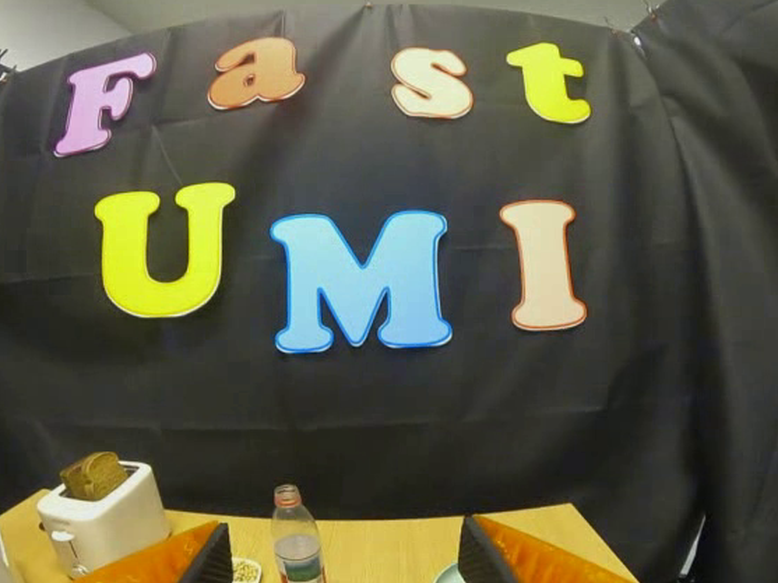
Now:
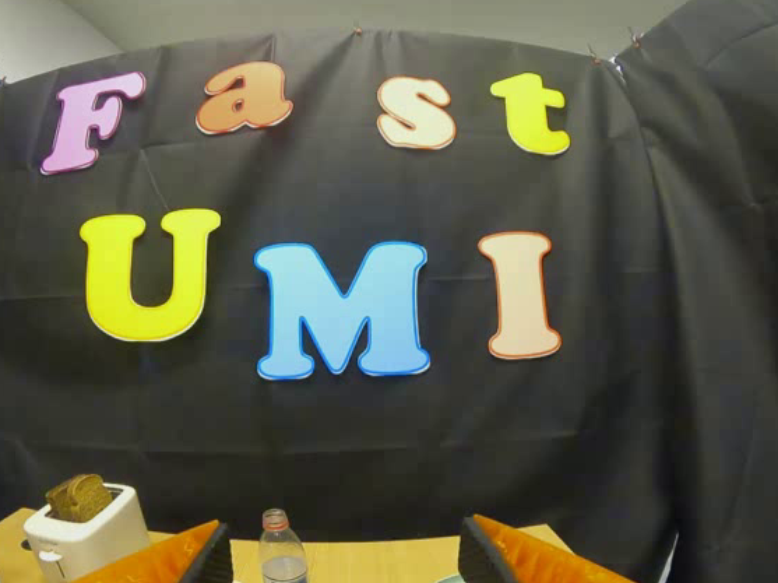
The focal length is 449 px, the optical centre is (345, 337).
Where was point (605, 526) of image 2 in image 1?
[631, 506]
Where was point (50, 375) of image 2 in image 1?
[69, 354]
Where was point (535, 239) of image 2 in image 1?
[558, 208]
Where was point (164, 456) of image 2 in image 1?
[182, 433]
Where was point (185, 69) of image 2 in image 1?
[195, 48]
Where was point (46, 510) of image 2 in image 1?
[61, 490]
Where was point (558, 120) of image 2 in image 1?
[577, 89]
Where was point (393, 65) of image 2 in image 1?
[406, 36]
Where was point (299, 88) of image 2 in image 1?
[311, 62]
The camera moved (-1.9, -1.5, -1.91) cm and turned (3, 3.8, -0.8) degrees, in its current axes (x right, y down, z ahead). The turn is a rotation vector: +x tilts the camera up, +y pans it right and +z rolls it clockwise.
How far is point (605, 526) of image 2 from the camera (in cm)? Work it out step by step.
In image 1: (631, 506)
Lens distortion: too large to triangulate
Depth by eye ≈ 81.2 cm
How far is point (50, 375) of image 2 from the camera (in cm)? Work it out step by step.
In image 1: (69, 354)
Lens distortion: too large to triangulate
Depth by eye ≈ 83.1 cm
